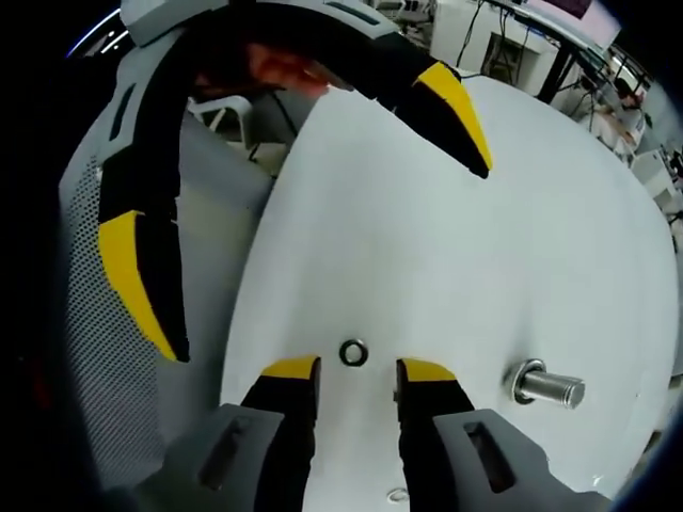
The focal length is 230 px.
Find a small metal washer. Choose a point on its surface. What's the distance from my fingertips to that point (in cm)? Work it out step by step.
Where the fingertips would meet: pixel (355, 364), depth ≈ 12.5 cm
Small metal washer: pixel (353, 351), depth ≈ 14.2 cm
Ahead = object depth − fingertip depth = 14.2 − 12.5 = 1.7 cm
Right of the fingertips ≈ -0.1 cm
Down from the fingertips ≈ -0.2 cm
Total distance = √(ahead² + right² + down²) = √(1.7² + (-0.1)² + (-0.2)²) = 1.7 cm
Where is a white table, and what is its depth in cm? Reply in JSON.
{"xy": [459, 245], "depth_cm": 15.4}
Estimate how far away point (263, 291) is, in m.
0.159
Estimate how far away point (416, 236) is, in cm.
15.9
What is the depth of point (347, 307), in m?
0.150
